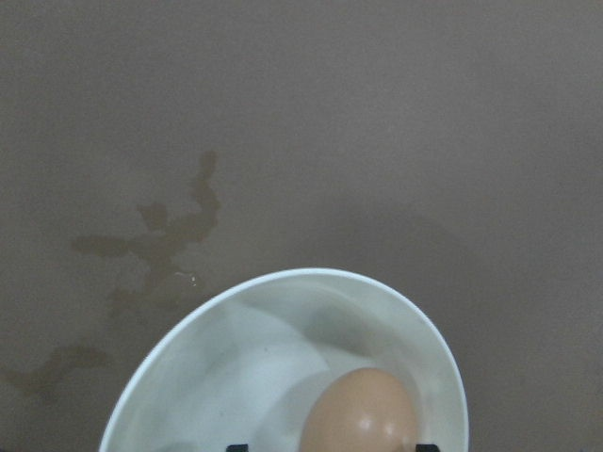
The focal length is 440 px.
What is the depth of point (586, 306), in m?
0.24
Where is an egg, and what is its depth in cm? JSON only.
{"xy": [363, 413], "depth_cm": 15.4}
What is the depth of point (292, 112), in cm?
17.9
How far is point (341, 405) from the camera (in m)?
0.16
